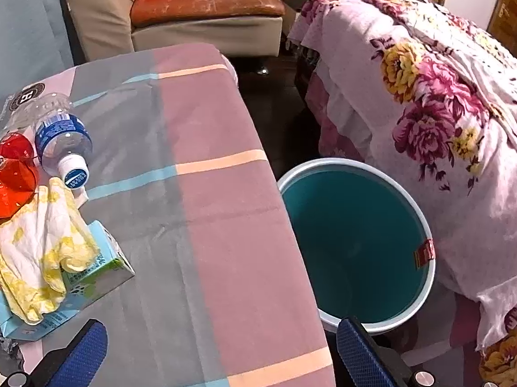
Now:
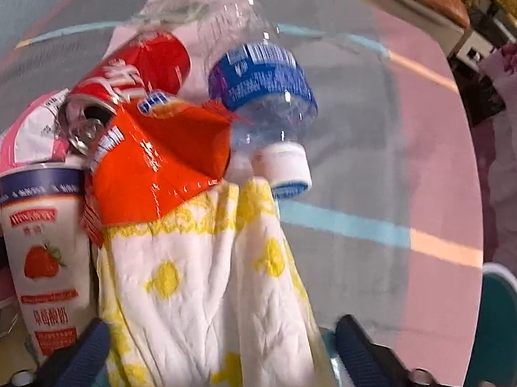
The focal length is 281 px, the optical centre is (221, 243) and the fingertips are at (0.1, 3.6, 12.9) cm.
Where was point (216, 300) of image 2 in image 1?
[40, 232]
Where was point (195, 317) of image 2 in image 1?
[31, 241]
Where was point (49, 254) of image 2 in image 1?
out of view
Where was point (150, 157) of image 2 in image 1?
[2, 187]
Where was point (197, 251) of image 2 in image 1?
[30, 218]
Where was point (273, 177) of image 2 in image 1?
[63, 174]
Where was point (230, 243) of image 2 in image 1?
[43, 208]
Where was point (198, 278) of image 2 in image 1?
[31, 227]
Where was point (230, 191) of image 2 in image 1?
[40, 189]
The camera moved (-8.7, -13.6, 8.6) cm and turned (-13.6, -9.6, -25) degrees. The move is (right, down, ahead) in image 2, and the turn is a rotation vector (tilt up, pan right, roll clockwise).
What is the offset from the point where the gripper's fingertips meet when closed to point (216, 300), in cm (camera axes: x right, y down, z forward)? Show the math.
In image 1: (40, 232)
Lens distortion: too large to triangulate
Depth by eye ≈ 11.6 cm
Right of the camera = (x − centre x) × depth ÷ focal length = (216 − 221) × 11.6 ÷ 281 = -0.2 cm
Down from the camera = (y − centre y) × depth ÷ focal length = (300 − 243) × 11.6 ÷ 281 = 2.4 cm
Offset = (right, down, depth) − fingertips = (-0.2, 2.4, 11.6) − (0.1, 3.6, 12.9) = (-0.3, -1.2, -1.3) cm
If I closed now, would that point be between the fingertips? maybe
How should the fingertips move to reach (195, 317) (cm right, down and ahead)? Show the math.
In image 1: (31, 241)
Lens distortion: too large to triangulate
Depth by eye ≈ 11.2 cm
Right of the camera = (x − centre x) × depth ÷ focal length = (195 − 221) × 11.2 ÷ 281 = -1.0 cm
Down from the camera = (y − centre y) × depth ÷ focal length = (317 − 243) × 11.2 ÷ 281 = 2.9 cm
Offset = (right, down, depth) − fingertips = (-1.0, 2.9, 11.2) − (0.1, 3.6, 12.9) = (-1.1, -0.7, -1.7) cm
If I closed now, would that point be between the fingertips? maybe
